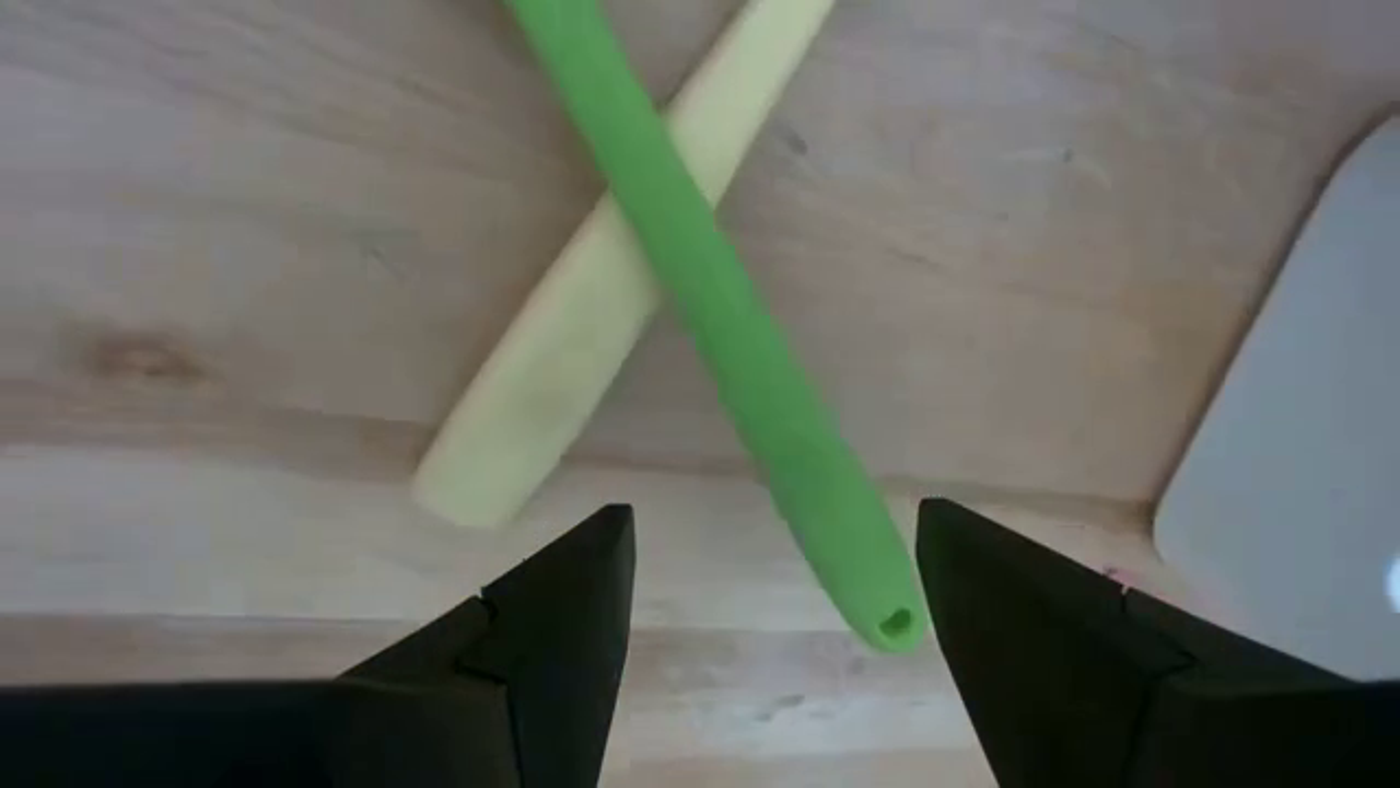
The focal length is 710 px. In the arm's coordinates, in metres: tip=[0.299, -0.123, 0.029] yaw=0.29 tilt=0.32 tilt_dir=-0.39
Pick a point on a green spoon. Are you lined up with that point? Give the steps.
Green spoon: at (827, 502)
Where the gripper would land: (746, 477)
Offset right in the picture ≈ 0.012 m
Offset up in the picture ≈ -0.002 m
Picture right, in the arm's axes = (cos(yaw), sin(yaw)) = (cos(0.29), sin(0.29)) = (0.958, 0.286)
Picture up, in the arm's axes = (-sin(yaw), cos(yaw)) = (-0.286, 0.958)
Move = offset right × picture right + offset up × picture up = 0.012 × (0.958, 0.286) + (-0.002) × (-0.286, 0.958) = (0.012, 0.002) m
Target = tip + move = (0.299, -0.123) + (0.012, 0.002) = (0.311, -0.121) m
Distance to move = √(0.012² + 0.002²) = 0.012 m
Lined up (within 0.02 m)? 0.012 < 0.02, so yes
